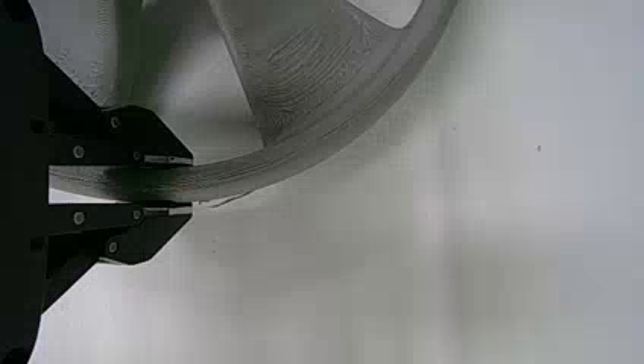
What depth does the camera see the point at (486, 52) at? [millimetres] The point at (486, 52) sits about 201 mm away.
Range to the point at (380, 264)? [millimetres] 184 mm or so.
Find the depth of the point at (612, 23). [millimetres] Close to 207 mm.
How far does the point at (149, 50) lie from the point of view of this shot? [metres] Depth: 0.180 m.
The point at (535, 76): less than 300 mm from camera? Yes
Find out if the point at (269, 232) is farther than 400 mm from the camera No
